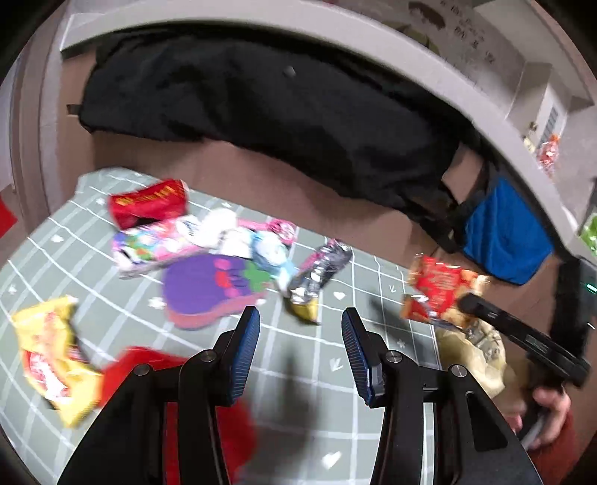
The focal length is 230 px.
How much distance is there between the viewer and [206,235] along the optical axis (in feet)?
0.835

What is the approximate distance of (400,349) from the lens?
25.8cm

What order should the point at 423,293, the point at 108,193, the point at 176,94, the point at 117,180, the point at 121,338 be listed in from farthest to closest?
the point at 117,180, the point at 108,193, the point at 176,94, the point at 423,293, the point at 121,338

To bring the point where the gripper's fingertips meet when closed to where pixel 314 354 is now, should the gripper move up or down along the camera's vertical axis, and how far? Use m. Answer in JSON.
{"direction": "down", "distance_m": 0.069}

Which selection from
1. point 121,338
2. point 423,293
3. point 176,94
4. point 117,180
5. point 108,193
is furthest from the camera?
point 117,180

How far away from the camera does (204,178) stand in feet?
1.127

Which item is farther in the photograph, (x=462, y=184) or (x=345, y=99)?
(x=462, y=184)

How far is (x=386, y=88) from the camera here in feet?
0.729

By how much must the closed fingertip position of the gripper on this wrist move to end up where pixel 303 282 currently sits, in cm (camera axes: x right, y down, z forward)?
(0.4, -0.4, 10.4)

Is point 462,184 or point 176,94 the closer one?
point 176,94

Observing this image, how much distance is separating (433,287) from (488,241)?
0.264 m

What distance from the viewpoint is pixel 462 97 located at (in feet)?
0.644

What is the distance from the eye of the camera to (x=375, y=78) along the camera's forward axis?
8.52 inches

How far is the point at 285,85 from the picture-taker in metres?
0.229

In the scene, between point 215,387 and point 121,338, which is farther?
point 121,338

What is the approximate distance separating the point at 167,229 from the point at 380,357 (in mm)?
246

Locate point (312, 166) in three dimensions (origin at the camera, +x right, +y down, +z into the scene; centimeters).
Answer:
(1.8, -11.7, 29.9)

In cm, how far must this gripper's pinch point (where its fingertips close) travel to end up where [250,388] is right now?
9.9

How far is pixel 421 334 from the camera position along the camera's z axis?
291mm

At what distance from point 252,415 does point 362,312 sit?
18.7 cm

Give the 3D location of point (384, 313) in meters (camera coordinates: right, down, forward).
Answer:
(0.118, 0.086, 0.297)

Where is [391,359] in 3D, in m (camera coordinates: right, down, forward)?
(0.034, 0.039, 0.073)

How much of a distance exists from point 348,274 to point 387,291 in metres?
0.070

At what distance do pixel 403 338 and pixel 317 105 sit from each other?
12.61 inches

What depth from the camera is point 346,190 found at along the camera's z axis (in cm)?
30.5

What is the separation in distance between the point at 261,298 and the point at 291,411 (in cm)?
12.6

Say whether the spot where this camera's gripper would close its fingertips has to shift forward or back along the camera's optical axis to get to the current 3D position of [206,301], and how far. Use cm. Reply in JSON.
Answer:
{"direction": "forward", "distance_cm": 5.4}
